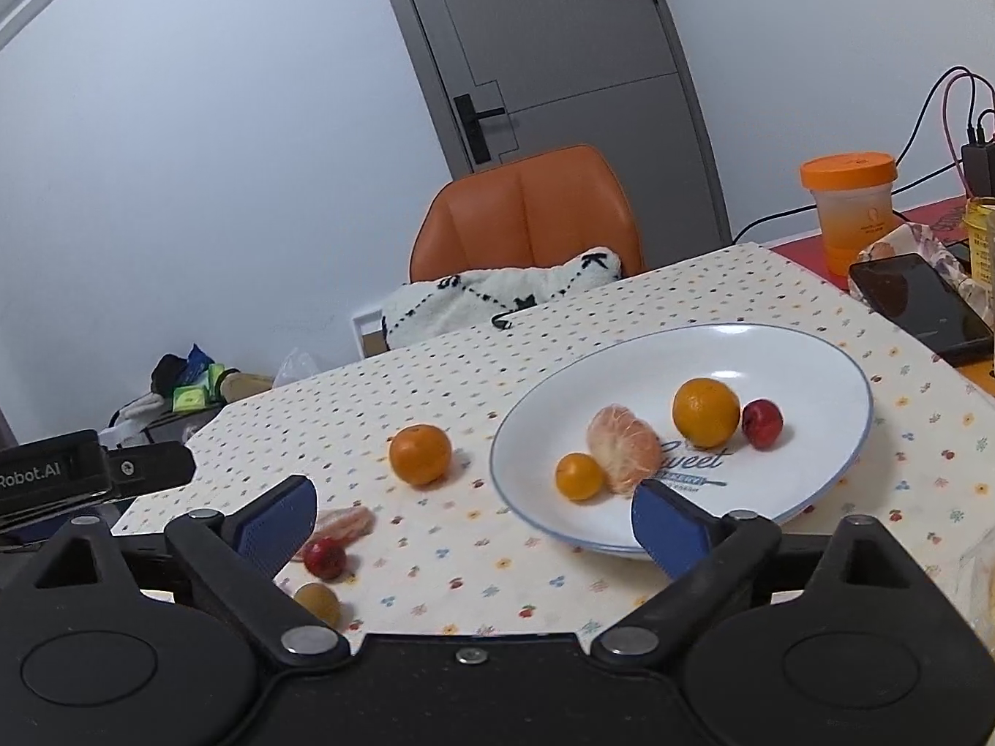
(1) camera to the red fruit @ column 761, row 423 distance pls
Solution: I'd say 25.3 cm.
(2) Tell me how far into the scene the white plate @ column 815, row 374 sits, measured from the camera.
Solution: About 26.2 cm.
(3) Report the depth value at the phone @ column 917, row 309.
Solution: Looks like 29.6 cm.
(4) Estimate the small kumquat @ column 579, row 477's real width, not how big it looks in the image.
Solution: 2.5 cm wide.
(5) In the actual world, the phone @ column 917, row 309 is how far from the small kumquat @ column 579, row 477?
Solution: Estimated: 28.4 cm.
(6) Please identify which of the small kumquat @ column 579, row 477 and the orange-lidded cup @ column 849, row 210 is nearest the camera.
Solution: Closer: the small kumquat
